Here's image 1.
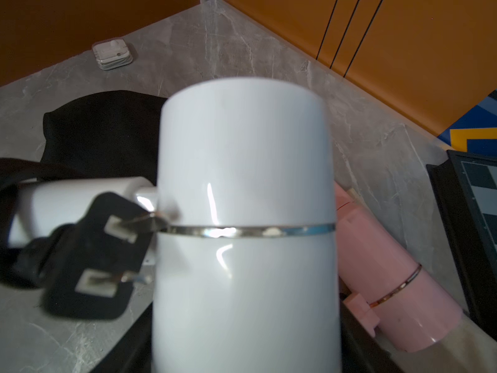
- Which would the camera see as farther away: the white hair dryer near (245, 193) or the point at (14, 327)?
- the point at (14, 327)
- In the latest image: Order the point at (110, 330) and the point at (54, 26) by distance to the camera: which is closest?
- the point at (110, 330)
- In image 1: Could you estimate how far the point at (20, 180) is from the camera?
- approx. 3.0 inches
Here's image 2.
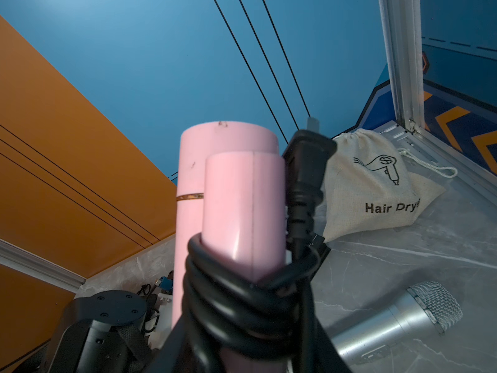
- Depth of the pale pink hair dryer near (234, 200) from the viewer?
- approx. 2.9 inches
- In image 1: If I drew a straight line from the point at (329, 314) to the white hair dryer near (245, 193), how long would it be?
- approx. 1.6 inches
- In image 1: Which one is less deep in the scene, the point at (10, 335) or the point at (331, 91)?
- the point at (10, 335)
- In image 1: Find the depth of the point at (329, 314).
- approx. 2.4 inches
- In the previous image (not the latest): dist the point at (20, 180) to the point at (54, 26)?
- approx. 19.4 inches
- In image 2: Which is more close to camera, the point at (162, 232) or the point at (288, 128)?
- the point at (288, 128)
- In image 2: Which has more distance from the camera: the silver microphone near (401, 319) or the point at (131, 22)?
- the point at (131, 22)
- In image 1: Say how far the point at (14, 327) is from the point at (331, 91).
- approx. 20.6 inches
